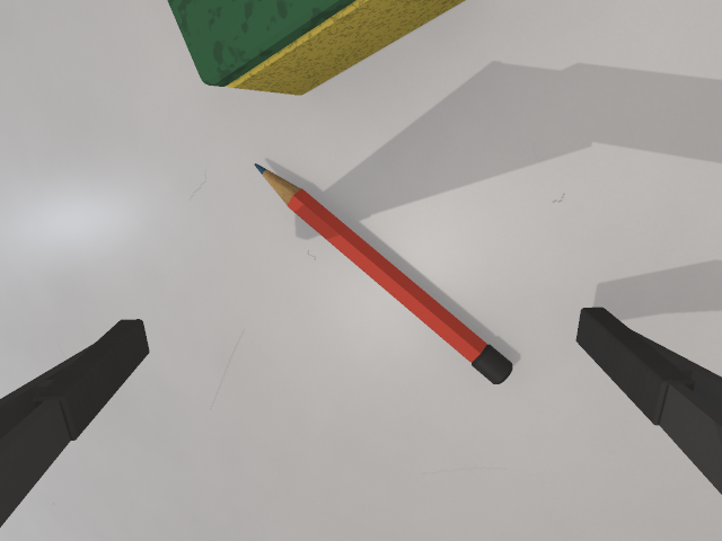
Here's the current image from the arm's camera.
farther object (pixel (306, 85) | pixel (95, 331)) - pixel (95, 331)
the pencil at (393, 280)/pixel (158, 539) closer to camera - the pencil at (393, 280)
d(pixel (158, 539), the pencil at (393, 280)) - 21 cm
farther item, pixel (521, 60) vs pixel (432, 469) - pixel (432, 469)
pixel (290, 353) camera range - 16 cm
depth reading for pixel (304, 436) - 17 cm
